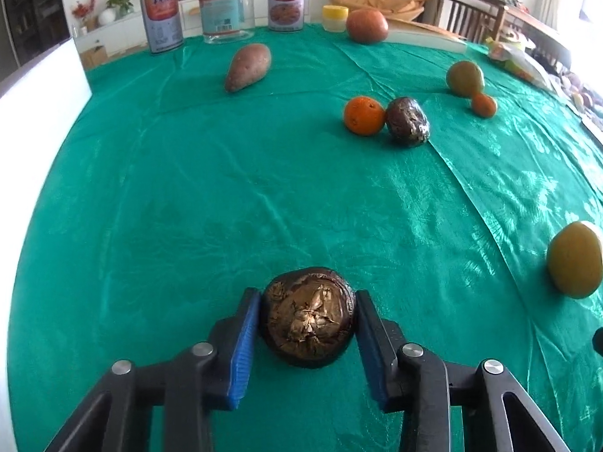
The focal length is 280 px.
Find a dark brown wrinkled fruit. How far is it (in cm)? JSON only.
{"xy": [307, 322], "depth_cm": 9.5}
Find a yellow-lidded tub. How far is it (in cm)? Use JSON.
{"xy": [335, 16], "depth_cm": 37.9}
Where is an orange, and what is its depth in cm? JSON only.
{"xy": [364, 114], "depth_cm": 19.1}
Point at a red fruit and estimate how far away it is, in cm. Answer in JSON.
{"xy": [366, 25], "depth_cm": 32.9}
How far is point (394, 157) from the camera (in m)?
0.191
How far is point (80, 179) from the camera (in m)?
0.173
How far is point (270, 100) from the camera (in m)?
0.234
